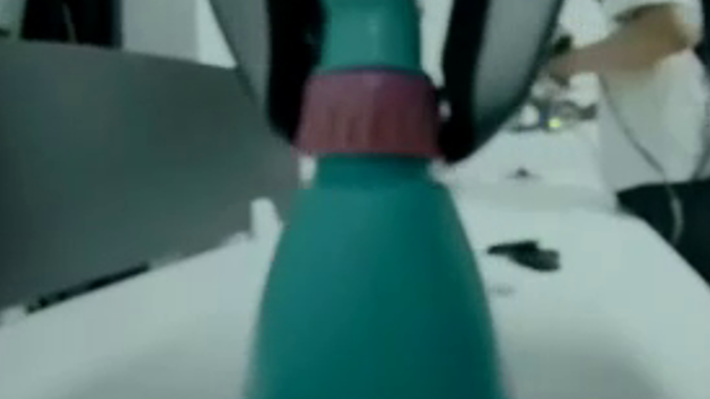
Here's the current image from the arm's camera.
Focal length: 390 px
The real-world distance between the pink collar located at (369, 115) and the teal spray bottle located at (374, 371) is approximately 45 mm.
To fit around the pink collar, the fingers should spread 15 mm.
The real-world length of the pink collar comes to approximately 26 mm.
